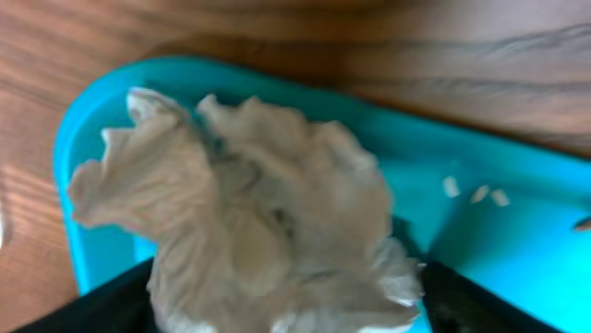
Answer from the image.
the teal tray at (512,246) in-plane end effector correction (centimeters) = right: 6.3 / up: 1.4
the teal tray depth value (centimeters) = 8.6
